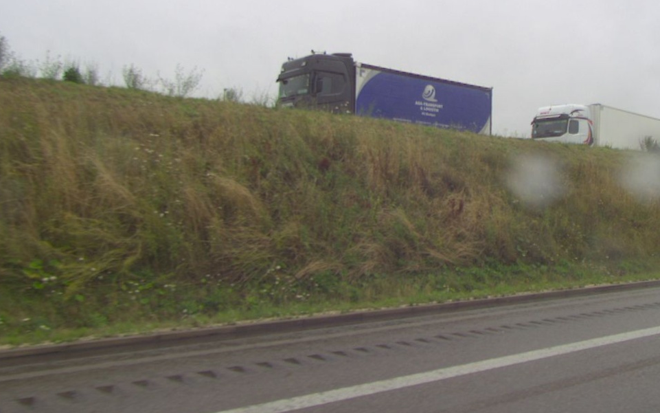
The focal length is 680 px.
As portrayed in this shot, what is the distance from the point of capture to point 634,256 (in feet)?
63.3

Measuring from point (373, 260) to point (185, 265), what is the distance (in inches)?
150

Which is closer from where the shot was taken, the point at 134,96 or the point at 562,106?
the point at 134,96

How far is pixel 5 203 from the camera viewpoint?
1130 cm

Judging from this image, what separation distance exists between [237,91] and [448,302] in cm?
1079

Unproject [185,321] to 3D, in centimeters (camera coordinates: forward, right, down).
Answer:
(889, -182, 142)

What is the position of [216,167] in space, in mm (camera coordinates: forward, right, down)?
(13671, -2183, -740)

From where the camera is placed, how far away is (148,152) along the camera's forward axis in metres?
12.5

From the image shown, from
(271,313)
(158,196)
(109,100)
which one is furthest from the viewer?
(109,100)

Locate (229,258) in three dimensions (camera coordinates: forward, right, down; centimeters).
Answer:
(1215, -172, 88)

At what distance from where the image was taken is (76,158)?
1237 cm

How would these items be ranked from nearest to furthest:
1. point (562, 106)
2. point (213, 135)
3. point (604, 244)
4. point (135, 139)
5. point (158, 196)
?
point (158, 196) < point (135, 139) < point (213, 135) < point (604, 244) < point (562, 106)

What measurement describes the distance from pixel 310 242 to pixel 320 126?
226 inches

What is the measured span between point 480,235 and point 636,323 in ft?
24.4

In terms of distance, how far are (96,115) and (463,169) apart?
31.0 feet

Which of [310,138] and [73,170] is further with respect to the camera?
[310,138]

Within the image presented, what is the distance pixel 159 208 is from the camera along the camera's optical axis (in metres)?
12.3

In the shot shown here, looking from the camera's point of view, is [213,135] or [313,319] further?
[213,135]

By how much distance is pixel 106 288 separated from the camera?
10.8 m

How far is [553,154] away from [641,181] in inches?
168

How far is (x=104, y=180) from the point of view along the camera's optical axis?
12.0 metres

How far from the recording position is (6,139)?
38.8ft

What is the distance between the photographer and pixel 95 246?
11.3 meters
